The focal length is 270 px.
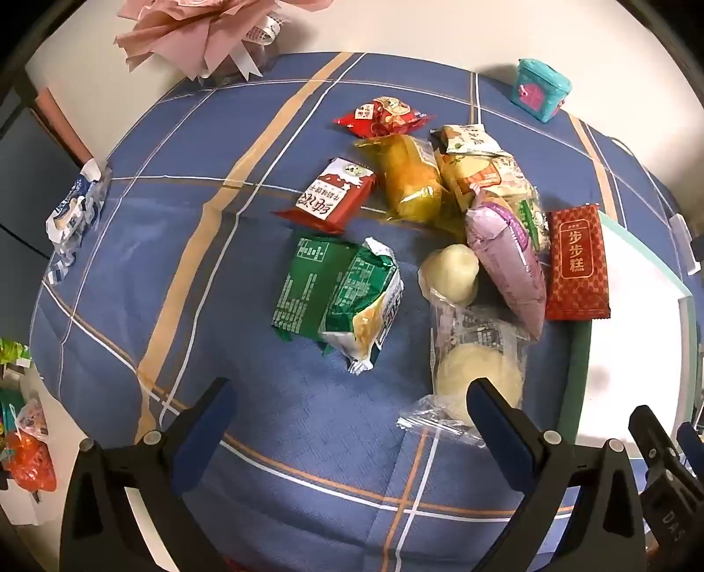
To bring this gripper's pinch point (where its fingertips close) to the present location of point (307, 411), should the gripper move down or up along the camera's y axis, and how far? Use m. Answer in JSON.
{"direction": "down", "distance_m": 0.039}

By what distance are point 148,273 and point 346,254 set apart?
201mm

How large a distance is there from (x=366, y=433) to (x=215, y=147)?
0.34 metres

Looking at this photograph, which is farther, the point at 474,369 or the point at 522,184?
the point at 522,184

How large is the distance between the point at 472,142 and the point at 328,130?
15.4cm

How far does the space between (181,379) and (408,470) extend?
18.6cm

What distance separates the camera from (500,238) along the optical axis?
140 millimetres

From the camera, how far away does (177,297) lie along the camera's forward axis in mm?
203

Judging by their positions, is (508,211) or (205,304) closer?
(508,211)

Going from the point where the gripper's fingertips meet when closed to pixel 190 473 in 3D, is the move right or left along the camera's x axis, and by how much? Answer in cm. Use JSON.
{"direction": "left", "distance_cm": 4.8}

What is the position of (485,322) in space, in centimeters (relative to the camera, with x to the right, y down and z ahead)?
(8.9, 1.3, 16.3)

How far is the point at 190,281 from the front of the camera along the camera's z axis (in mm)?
207

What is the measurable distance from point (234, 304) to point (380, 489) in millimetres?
174

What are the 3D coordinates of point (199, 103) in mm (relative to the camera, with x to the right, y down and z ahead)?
(-262, -345, 317)

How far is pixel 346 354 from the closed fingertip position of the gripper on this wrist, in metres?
0.01

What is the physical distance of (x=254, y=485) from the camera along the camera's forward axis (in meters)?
0.15

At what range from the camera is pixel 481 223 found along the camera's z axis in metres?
0.14

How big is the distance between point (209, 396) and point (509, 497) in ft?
0.70

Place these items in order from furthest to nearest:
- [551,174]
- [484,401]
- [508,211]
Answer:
[551,174] → [508,211] → [484,401]

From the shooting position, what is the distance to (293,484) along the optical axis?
15.5 centimetres

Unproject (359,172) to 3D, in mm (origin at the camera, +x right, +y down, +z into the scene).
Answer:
(7, -105, 202)

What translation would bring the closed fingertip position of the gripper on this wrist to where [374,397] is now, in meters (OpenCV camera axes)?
(0.016, 0.029, 0.042)

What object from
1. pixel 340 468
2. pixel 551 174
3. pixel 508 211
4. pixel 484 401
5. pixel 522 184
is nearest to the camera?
pixel 484 401

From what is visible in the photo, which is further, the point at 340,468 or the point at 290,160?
the point at 290,160

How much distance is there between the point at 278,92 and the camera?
11.63 inches

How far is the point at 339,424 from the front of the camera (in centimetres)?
16.8

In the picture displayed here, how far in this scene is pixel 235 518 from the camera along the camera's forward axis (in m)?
0.14
